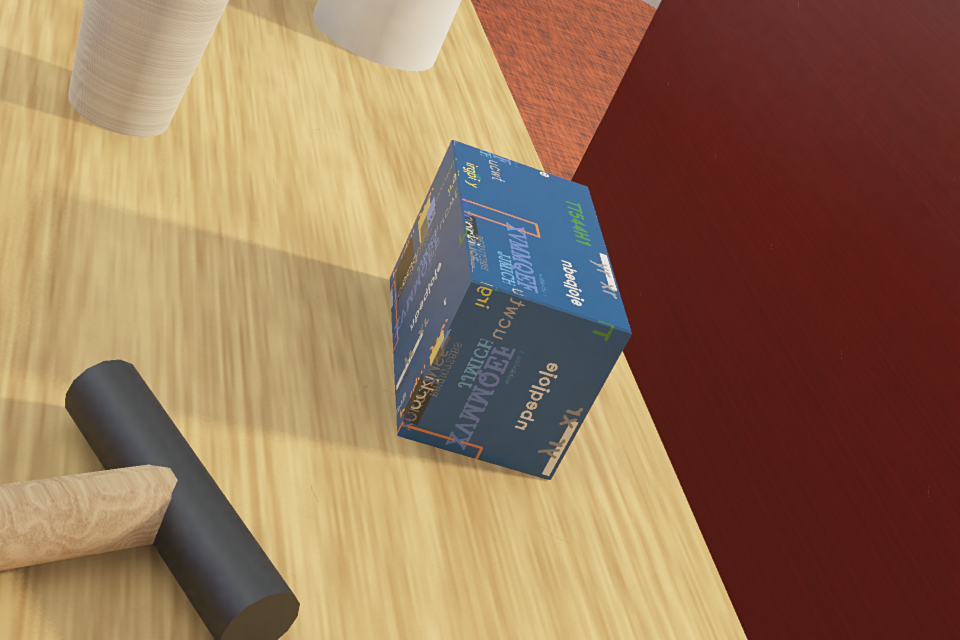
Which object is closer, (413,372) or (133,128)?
(413,372)

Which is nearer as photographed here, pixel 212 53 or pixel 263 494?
pixel 263 494

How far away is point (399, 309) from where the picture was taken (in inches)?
24.87

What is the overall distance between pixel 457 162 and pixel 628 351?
2.915 feet

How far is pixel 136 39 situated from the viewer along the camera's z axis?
2.138 feet

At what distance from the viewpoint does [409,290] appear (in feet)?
2.049

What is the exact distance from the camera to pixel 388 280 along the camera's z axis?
66.9cm

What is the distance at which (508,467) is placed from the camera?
58.3cm

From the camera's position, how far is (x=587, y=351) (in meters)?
0.556

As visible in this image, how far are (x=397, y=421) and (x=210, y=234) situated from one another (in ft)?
0.427

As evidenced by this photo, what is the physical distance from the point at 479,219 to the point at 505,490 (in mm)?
106

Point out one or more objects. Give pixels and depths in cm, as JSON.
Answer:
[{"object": "box", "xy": [503, 313], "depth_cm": 54.4}]

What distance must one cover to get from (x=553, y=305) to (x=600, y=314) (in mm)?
21

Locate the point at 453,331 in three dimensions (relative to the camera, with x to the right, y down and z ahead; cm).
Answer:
(-1.0, 0.4, 54.6)

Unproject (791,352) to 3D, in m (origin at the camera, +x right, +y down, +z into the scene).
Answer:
(0.256, 0.027, 1.216)

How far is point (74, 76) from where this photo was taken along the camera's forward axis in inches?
26.71

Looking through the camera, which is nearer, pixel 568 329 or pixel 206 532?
pixel 206 532

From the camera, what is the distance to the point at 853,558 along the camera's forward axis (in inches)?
42.47
